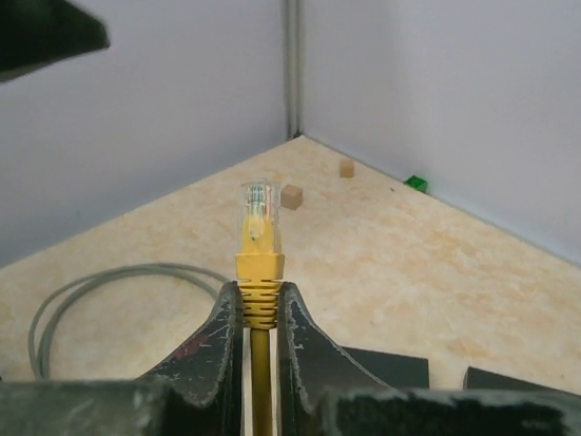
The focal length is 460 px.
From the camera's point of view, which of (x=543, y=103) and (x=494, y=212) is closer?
(x=543, y=103)

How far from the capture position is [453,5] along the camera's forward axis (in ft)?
2.308

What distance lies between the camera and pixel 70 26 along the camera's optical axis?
208 millimetres

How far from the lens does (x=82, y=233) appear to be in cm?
76.0

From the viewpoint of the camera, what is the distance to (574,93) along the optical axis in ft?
2.071

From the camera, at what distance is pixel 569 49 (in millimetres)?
615

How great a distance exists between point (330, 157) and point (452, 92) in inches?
11.02

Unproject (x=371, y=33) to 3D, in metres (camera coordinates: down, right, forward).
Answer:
(-0.332, 0.145, 0.830)

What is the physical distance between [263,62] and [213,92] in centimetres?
12.9

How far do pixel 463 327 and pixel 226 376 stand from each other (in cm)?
58.1

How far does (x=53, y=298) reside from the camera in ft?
2.082

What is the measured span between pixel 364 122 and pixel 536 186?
1.126 ft

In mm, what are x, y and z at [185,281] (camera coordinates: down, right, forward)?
(94, -156, 668)

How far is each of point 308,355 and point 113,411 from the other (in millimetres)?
58

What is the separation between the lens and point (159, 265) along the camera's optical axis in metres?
0.688

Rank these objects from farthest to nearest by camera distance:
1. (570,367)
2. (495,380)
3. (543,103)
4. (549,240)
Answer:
(549,240) > (543,103) > (570,367) > (495,380)

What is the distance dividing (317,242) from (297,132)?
0.414 metres

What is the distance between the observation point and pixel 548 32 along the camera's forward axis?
62.6 centimetres

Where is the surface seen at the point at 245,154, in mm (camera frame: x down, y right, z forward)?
(-141, -102, 1022)

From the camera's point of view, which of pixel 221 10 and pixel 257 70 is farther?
pixel 257 70

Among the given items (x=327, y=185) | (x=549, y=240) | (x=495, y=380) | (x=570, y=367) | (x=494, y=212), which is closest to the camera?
(x=495, y=380)

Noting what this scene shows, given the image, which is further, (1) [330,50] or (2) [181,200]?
(1) [330,50]

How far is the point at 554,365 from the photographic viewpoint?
1.793 feet
